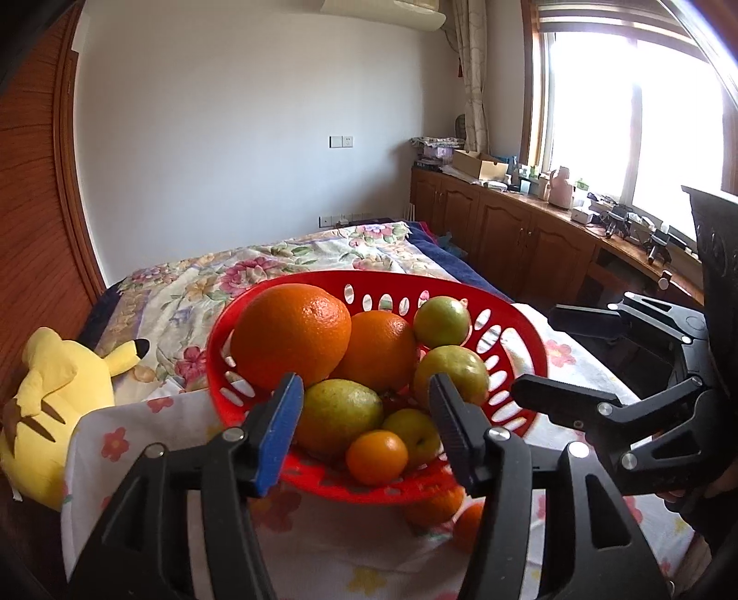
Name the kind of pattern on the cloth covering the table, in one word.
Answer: Floral
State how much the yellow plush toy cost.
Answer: I can't tell the yellow plush toy's price from the photo.
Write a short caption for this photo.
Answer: Fruit basket between robot grippers
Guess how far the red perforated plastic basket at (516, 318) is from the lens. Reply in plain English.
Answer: The depth is 213 millimetres.
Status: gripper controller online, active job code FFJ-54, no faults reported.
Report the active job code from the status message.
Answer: The active job code is FFJ-54.
